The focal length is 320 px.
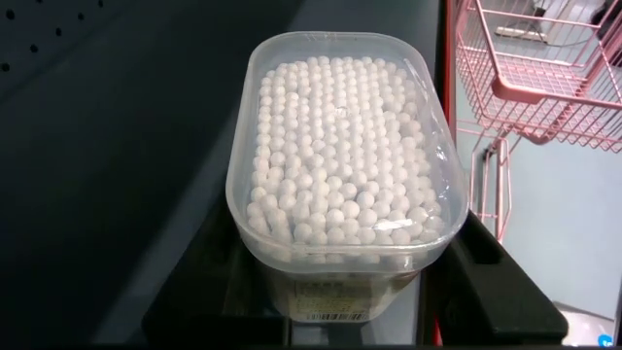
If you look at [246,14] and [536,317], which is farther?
[246,14]

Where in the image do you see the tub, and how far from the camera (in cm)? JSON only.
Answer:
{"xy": [346, 185], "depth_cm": 9.1}

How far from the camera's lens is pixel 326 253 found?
0.082 meters

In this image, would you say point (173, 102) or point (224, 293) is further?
point (173, 102)

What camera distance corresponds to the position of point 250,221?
3.37 inches

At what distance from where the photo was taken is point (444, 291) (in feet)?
0.311

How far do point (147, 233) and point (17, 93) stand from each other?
155 mm

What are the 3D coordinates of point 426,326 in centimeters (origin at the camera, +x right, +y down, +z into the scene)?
(5.3, 6.7, 14.5)

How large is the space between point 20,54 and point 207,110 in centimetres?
13.6

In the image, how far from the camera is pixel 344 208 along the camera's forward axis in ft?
0.287

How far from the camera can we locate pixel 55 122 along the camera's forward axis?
21.0cm

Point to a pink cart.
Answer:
[544, 67]

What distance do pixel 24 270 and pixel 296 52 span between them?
169 millimetres

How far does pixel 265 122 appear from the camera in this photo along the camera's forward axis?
10.4 cm

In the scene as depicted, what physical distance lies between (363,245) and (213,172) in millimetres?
134

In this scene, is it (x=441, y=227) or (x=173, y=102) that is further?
(x=173, y=102)

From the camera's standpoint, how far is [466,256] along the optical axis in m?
0.090

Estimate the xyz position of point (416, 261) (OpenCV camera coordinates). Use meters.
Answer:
(0.029, 0.022, 0.086)

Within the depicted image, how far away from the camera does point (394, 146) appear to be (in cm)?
10.1
